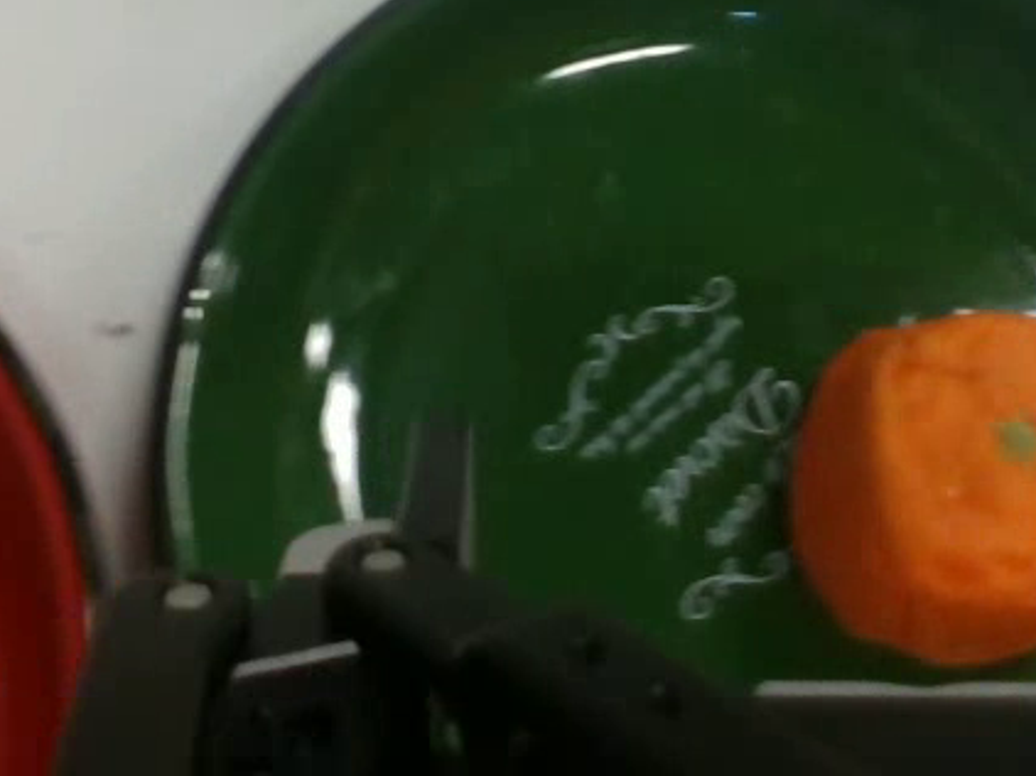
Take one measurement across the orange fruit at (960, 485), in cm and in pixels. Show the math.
True size ≈ 6.2 cm
Edges: (946, 667), (975, 312)
Size in the image = sqrt((975 - 946)^2 + (667 - 312)^2) = 356 px
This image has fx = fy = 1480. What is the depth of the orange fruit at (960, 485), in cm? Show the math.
Depth = focal length * true size / size in the image = 1480 * 6.2 / 356 = 25.8 cm
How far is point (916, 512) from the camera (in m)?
0.249
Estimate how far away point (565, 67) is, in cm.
32.7
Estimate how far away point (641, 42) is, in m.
0.328
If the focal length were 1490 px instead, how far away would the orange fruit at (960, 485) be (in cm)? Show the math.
Depth = focal length * true size / size in the image = 1490 * 6.2 / 356 = 25.9 cm
